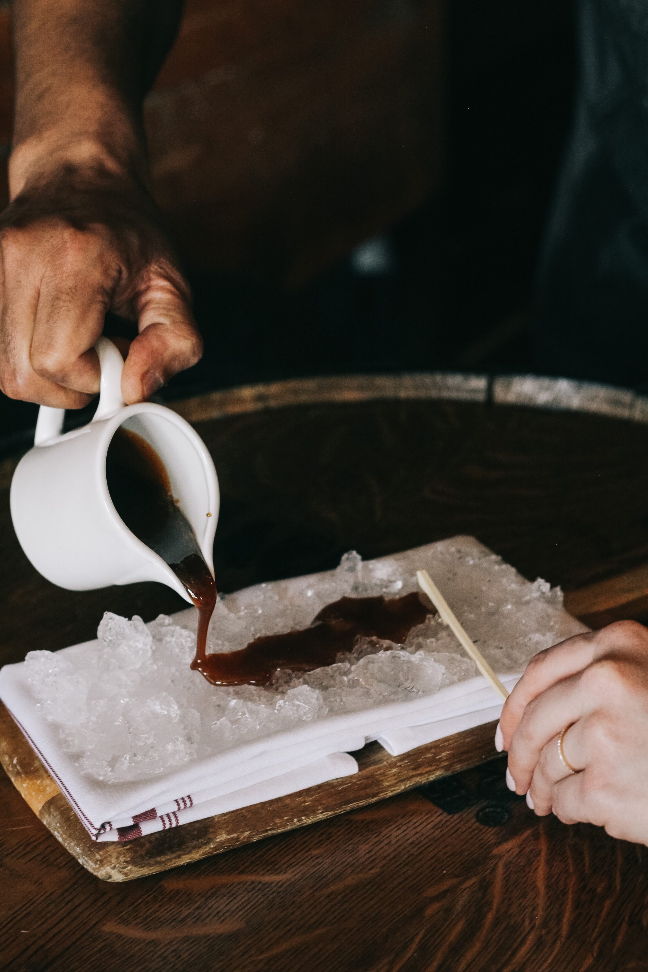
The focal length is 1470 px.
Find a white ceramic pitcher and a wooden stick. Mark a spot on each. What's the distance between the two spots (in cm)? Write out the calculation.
White ceramic pitcher: at (85, 501), depth ≈ 62.6 cm
Wooden stick: at (458, 630), depth ≈ 65.5 cm
Gap across the image ≈ 17.1 cm
Depth gap = 65.5 − 62.6 = 2.9 cm
Straight-line distance = √(gap across the image² + depth gap²) = √(17.1² + 2.9²) = 17.3 cm
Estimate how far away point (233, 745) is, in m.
0.610
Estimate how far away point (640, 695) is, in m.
0.564
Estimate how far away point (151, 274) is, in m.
0.721
